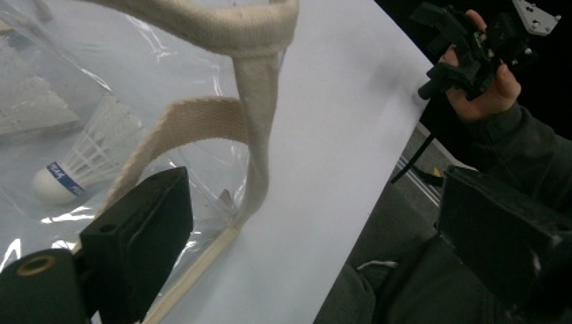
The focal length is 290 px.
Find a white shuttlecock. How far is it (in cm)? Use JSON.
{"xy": [92, 162], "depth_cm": 22.0}
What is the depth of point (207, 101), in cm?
8.9
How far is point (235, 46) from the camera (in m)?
0.06
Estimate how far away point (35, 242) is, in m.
0.19
